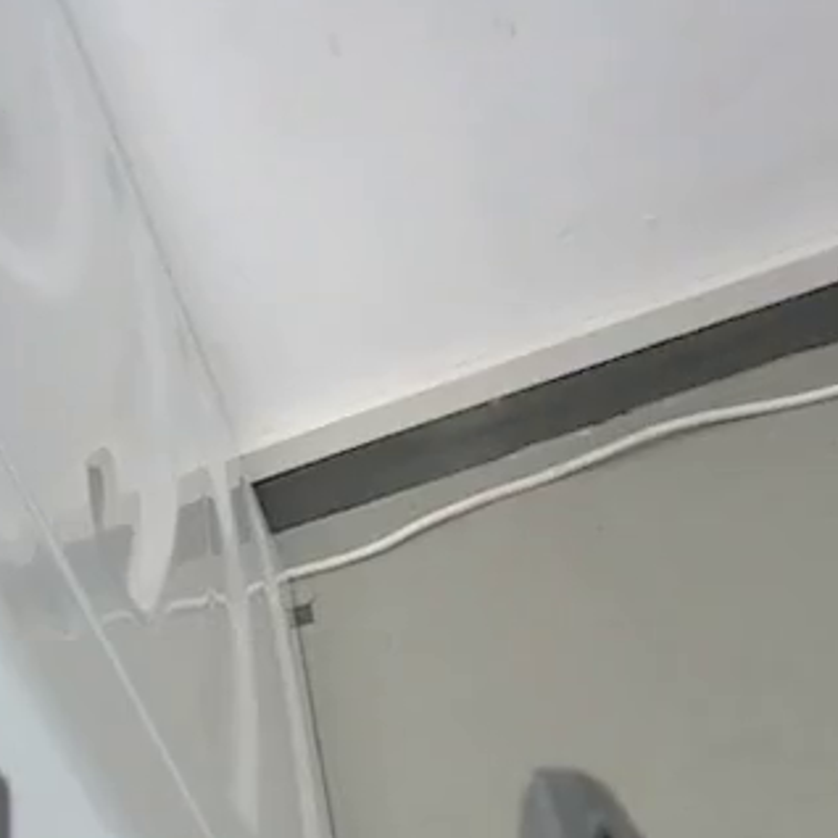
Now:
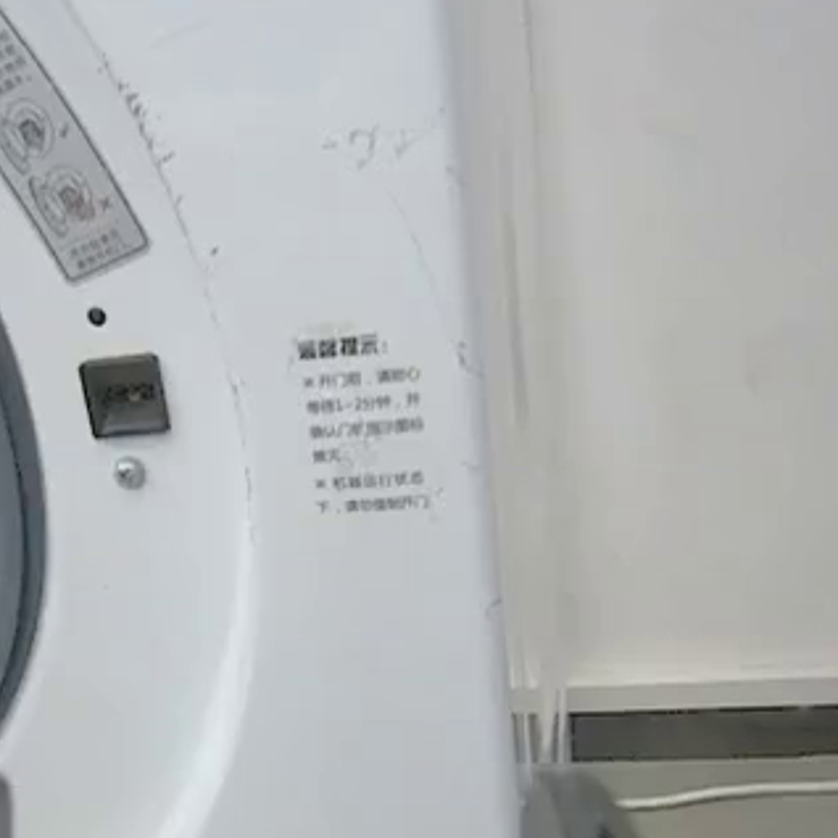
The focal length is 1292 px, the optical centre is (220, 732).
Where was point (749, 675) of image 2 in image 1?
[430, 383]
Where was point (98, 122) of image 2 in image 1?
out of view
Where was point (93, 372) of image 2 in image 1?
out of view
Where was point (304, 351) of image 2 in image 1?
out of view
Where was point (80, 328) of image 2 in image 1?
out of view
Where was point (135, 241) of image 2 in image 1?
out of view
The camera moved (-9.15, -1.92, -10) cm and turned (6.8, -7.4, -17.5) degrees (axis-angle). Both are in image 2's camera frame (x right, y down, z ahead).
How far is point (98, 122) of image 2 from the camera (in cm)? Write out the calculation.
Match in image 1: out of view, so can't triangulate
Depth by eye ≈ 31.4 cm
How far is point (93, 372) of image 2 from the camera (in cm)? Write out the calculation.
Match in image 1: out of view, so can't triangulate
Depth by eye ≈ 35.0 cm
